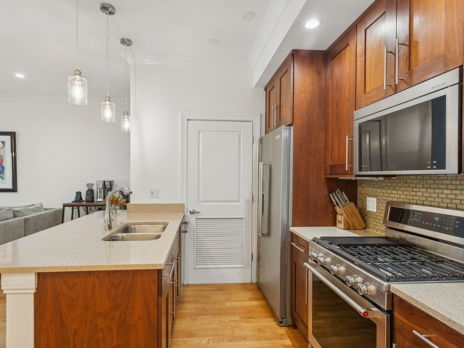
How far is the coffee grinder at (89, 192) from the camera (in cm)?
477.0
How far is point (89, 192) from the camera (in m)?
4.707
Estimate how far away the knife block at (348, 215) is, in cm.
227.3
